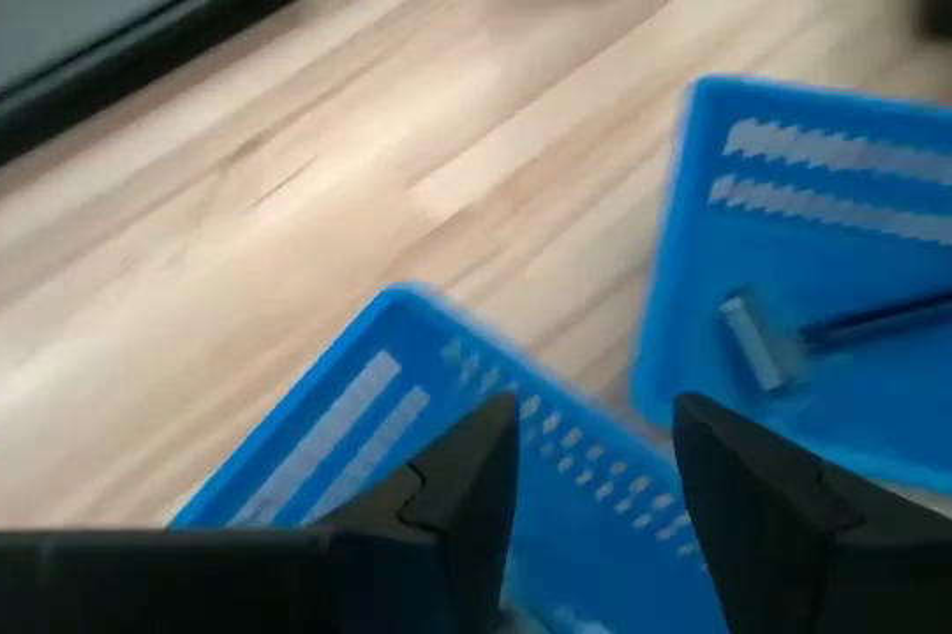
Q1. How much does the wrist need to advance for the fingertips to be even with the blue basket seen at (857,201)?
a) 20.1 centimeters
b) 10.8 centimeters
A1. b

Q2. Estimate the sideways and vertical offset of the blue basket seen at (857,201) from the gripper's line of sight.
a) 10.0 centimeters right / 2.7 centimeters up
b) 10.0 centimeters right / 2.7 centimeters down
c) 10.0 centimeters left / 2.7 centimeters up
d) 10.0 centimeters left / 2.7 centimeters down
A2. a

